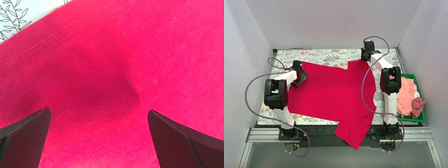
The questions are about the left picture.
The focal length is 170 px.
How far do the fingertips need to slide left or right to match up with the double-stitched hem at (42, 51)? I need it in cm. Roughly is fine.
4 left
